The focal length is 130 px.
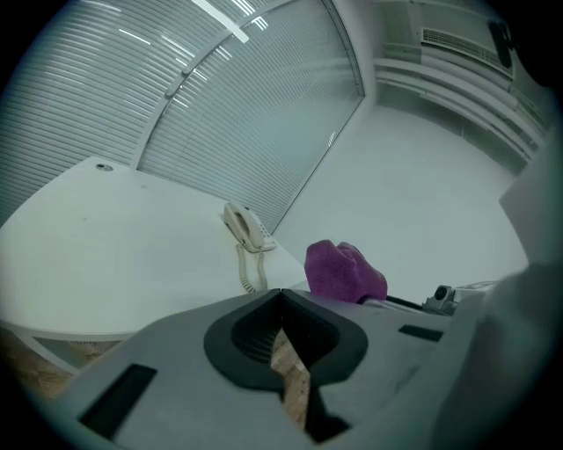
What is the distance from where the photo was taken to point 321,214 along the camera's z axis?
111.9 cm

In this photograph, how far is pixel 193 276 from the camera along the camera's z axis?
232 millimetres

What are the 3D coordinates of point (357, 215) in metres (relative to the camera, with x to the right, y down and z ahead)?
(0.599, -0.062, 1.002)

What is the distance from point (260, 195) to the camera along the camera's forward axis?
948mm

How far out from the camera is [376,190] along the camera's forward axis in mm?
948

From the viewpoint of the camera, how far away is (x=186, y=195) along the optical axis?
19.94 inches

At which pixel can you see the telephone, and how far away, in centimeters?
[248, 229], 44.5 centimeters

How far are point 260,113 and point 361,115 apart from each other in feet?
3.815

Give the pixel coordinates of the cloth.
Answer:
(345,272)

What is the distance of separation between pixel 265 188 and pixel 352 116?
44.56 inches

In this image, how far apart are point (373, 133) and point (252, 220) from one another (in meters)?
1.383

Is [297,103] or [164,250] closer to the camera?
[164,250]

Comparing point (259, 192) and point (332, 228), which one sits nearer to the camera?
point (259, 192)

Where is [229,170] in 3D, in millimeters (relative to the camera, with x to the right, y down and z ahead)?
(-310, -302, 687)

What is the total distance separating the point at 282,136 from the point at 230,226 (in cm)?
68.1

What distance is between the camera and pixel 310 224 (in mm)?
1149

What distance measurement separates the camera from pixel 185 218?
37.6cm

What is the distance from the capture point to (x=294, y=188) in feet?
3.758
